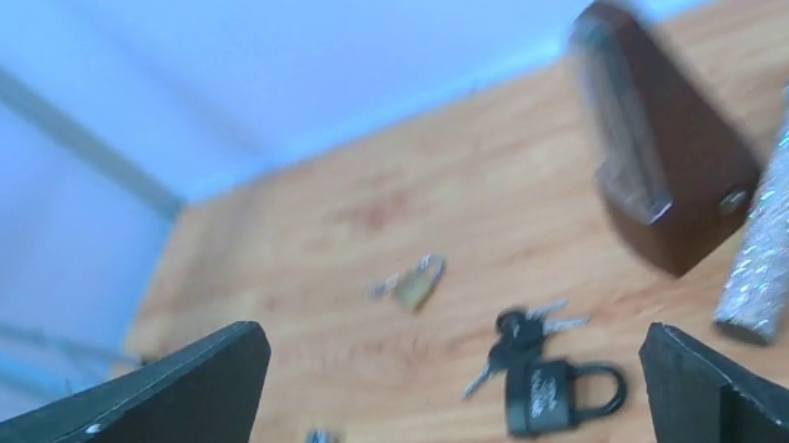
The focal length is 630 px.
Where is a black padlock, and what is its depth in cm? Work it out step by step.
Location: (543, 412)
Endpoints: (566, 361), (566, 429)
Span in pixels = 429 − 361 = 68 px
Physical span ≈ 4.8 cm
Distance from the camera = focal length × physical span ÷ span in pixels = 630 × 4.8 ÷ 68 = 44.5 cm
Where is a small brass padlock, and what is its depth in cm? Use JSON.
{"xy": [409, 288], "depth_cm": 61.8}
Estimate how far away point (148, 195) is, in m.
1.011
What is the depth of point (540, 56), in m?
0.732
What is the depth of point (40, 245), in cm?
85.4
